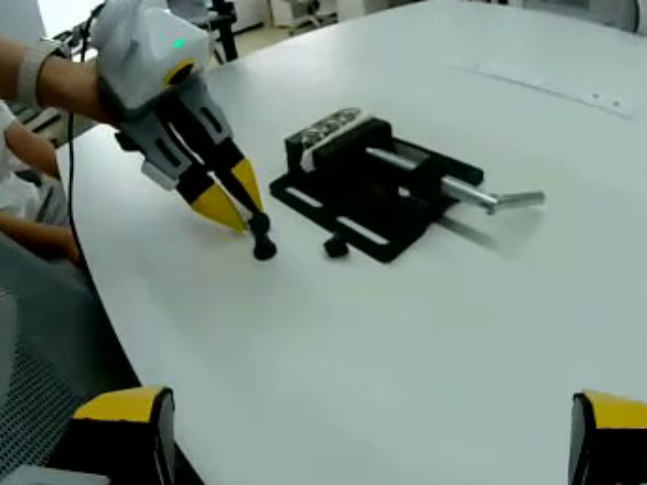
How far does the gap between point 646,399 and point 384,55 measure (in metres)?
0.656

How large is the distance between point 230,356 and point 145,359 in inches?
2.57

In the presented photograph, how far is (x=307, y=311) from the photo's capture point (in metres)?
0.265

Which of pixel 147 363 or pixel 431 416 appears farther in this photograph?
pixel 147 363

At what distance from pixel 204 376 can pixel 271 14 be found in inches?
209.80

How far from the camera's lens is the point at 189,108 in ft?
0.957

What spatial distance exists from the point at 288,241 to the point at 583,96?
44.8 cm

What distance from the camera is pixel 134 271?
322 millimetres

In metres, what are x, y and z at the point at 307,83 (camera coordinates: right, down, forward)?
(-0.028, -0.247, 0.588)

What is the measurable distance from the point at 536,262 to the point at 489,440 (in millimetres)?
138

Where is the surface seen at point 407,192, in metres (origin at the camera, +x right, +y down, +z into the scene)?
(0.065, -0.038, 0.304)

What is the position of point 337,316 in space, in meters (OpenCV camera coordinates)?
(0.009, 0.049, 0.257)

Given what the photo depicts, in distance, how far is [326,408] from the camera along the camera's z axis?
0.692 ft

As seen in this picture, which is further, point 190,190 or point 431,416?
point 190,190

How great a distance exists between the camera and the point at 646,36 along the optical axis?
0.671 m

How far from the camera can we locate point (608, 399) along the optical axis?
8.8cm

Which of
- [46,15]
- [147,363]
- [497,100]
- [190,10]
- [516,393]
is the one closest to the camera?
[516,393]

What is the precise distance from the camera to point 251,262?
309 mm

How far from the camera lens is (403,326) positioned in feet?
0.797

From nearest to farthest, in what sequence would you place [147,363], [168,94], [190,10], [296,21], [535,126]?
[147,363], [168,94], [535,126], [190,10], [296,21]

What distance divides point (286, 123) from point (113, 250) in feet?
0.862

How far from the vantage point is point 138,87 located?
9.09 inches
